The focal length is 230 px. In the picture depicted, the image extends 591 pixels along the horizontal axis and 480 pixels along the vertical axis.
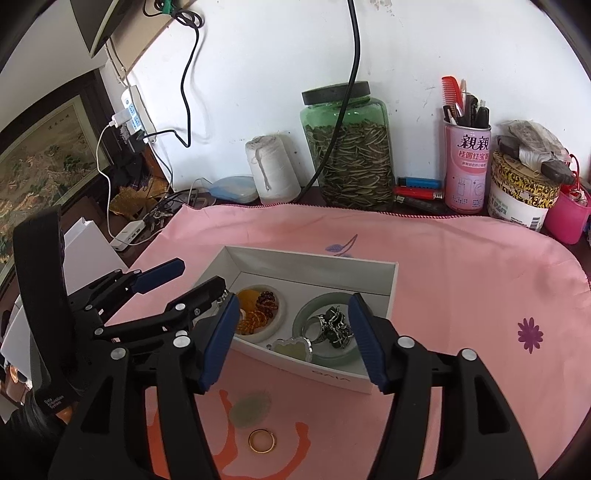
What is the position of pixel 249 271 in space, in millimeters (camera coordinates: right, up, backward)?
(-52, -36, -265)

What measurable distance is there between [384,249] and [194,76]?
462mm

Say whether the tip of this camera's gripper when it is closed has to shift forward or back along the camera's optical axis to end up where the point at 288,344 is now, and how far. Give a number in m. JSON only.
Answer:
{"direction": "forward", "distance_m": 0.038}

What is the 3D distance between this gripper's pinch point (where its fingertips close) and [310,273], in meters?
0.090

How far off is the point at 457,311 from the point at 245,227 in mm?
287

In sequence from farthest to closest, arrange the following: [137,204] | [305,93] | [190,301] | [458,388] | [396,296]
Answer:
[137,204] → [305,93] → [396,296] → [190,301] → [458,388]

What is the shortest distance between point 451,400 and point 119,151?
10.291 ft

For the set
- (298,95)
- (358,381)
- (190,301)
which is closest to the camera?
(358,381)

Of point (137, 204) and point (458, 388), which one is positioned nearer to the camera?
point (458, 388)

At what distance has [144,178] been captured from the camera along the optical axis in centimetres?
191.8

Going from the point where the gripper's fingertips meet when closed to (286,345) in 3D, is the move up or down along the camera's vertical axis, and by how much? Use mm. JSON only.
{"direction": "down", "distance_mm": 46}

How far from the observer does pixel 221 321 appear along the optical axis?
0.089 meters

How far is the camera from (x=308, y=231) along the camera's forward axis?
27.8 centimetres

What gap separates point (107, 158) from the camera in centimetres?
197.0

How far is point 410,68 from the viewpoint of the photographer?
0.648ft

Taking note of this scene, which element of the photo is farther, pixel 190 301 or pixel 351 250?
pixel 351 250

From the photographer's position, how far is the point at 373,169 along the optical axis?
247 millimetres

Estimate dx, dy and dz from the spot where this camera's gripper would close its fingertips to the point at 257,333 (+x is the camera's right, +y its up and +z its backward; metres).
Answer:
(-0.034, -0.047, -0.064)

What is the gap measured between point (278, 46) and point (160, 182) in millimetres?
2124

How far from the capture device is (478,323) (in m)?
0.137

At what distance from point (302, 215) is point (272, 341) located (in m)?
0.153

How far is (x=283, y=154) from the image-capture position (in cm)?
34.6

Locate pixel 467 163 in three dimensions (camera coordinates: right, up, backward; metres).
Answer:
(0.200, 0.091, -0.195)

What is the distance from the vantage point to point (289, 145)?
37.1 cm

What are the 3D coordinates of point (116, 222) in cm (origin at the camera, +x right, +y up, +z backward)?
(-177.9, 19.8, -176.5)

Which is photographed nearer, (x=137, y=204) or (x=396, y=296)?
(x=396, y=296)

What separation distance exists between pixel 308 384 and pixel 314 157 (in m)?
0.268
